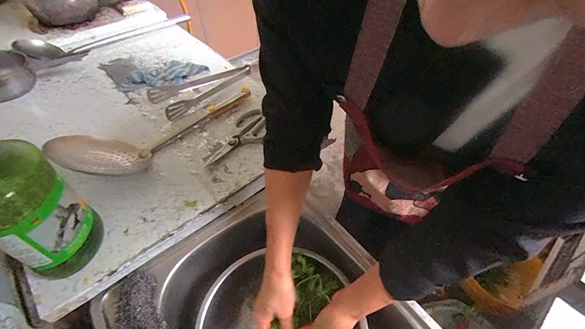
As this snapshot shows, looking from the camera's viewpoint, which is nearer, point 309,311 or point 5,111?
point 309,311

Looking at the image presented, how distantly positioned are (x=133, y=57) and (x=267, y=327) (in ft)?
2.70

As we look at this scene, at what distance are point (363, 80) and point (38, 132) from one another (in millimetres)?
743

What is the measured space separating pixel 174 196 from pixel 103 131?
0.859ft

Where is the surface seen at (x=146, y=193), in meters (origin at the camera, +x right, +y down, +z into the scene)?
(-0.274, 0.054, 0.534)

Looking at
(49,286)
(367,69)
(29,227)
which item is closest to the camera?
(367,69)

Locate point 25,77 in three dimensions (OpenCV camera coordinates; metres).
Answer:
(-0.667, -0.219, 0.712)

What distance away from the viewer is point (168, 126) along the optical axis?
2.165 ft

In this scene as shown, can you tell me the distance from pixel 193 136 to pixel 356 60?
0.47 metres

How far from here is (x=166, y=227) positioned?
489 mm

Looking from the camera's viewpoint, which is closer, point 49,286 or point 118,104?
point 49,286

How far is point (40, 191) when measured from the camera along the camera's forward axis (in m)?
0.34

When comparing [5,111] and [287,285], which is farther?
[5,111]

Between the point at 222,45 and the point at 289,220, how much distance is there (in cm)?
162.6

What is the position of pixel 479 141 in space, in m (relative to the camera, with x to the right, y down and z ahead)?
(0.184, -0.023, 0.280)

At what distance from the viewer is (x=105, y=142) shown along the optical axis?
0.59 meters

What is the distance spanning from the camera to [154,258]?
491 millimetres

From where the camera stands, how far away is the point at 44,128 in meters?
0.65

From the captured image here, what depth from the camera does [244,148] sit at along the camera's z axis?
0.61m

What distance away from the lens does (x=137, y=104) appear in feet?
2.34

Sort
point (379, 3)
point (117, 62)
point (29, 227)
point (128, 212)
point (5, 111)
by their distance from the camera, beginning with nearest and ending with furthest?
point (379, 3), point (29, 227), point (128, 212), point (5, 111), point (117, 62)

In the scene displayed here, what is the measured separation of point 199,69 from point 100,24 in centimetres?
42.2

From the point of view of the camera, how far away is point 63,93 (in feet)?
2.40
